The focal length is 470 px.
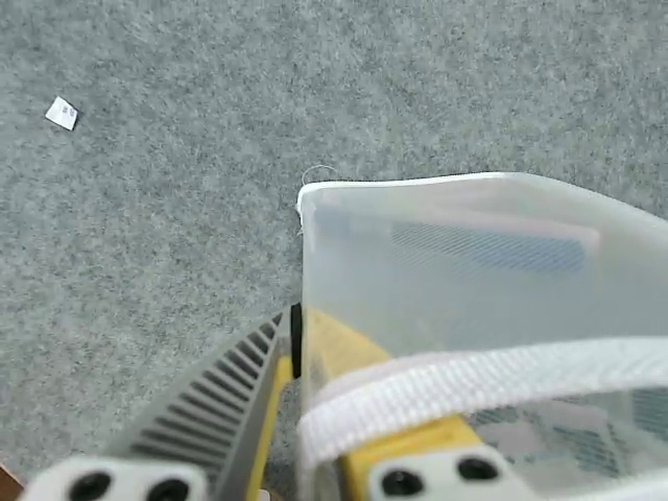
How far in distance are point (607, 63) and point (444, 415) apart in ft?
0.85

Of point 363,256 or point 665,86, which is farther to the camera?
point 665,86

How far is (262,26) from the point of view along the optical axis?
0.773 feet

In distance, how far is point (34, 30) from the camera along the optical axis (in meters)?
0.23

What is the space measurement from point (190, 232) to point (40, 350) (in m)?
0.10

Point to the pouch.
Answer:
(449, 271)

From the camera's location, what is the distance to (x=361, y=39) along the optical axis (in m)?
0.24

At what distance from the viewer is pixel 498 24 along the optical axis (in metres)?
0.24

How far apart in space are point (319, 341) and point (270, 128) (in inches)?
6.89

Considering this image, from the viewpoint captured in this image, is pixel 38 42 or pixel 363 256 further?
pixel 38 42

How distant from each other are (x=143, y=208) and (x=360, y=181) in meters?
0.11

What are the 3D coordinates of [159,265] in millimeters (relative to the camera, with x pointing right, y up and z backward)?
(-87, -11, -253)

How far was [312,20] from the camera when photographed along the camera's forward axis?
0.24m

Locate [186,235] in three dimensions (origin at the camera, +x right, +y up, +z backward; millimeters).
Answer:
(-72, 5, -251)

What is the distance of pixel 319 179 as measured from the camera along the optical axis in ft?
0.83

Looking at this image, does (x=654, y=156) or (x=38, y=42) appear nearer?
(x=38, y=42)

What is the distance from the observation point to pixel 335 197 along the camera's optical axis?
22.6 centimetres

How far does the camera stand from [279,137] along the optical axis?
246 mm
